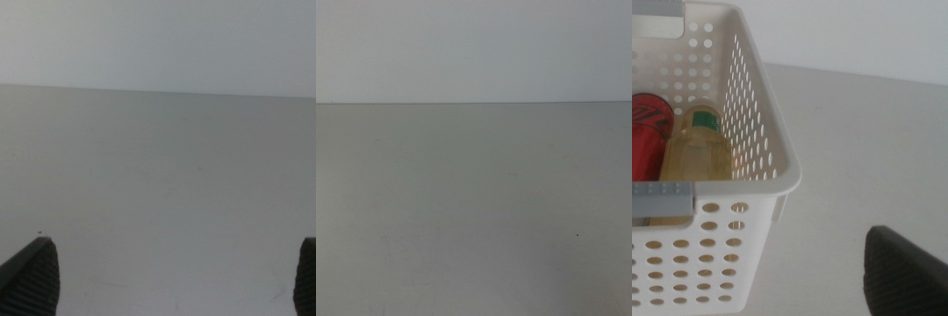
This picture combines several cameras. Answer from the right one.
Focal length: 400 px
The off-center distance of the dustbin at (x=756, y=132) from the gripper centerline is 11 mm to the right.
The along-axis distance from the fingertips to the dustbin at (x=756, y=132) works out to 161 mm.
